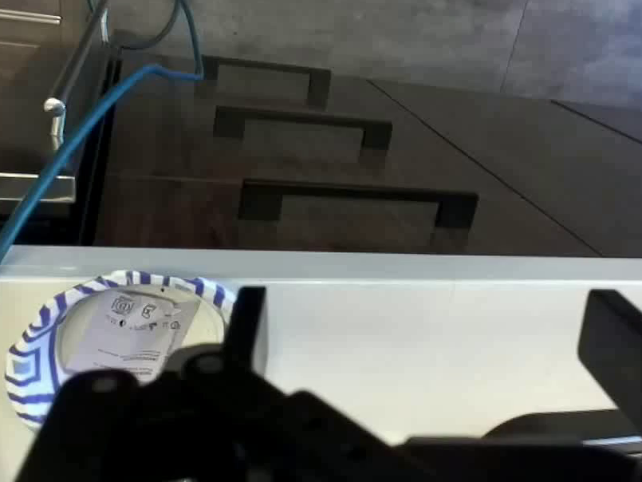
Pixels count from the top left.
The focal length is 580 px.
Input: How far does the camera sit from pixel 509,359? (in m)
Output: 0.482 metres
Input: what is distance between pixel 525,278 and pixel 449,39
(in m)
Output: 1.256 metres
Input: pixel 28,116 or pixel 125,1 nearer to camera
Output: Pixel 28,116
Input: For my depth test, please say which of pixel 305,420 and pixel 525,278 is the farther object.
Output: Pixel 525,278
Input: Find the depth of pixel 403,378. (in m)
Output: 0.462 metres
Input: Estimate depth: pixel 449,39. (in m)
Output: 1.556 metres
